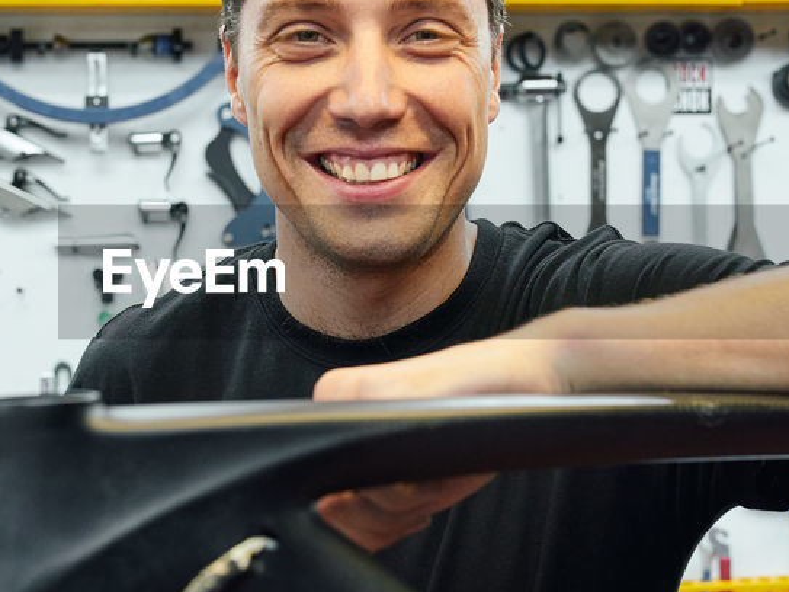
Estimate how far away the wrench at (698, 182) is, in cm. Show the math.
Opposite edges: (687, 125), (708, 241)
Physical size parallel to the image plane ≈ 27.0 cm
Size in pixels = √((708 − 687)² + (241 − 125)²) = 118 px
Focal length ≈ 1120 px
Depth = focal length × physical size ÷ size in pixels = 1120 × 27.0 ÷ 118 = 256.3 cm
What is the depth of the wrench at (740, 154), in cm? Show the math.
Opposite edges: (752, 89), (753, 258)
Physical size parallel to the image plane ≈ 38.5 cm
Size in pixels = √((753 − 752)² + (258 − 89)²) = 169 px
Depth = focal length × physical size ÷ size in pixels = 1120 × 38.5 ÷ 169 = 255.1 cm
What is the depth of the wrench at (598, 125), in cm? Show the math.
Opposite edges: (590, 69), (607, 222)
Physical size parallel to the image plane ≈ 34.6 cm
Size in pixels = √((607 − 590)² + (222 − 69)²) = 154 px
Depth = focal length × physical size ÷ size in pixels = 1120 × 34.6 ÷ 154 = 251.6 cm
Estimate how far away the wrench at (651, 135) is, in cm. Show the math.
Opposite edges: (651, 67), (651, 238)
Physical size parallel to the image plane ≈ 38.8 cm
Size in pixels = 238 − 67 = 171 px
Depth = focal length × physical size ÷ size in pixels = 1120 × 38.8 ÷ 171 = 254.1 cm
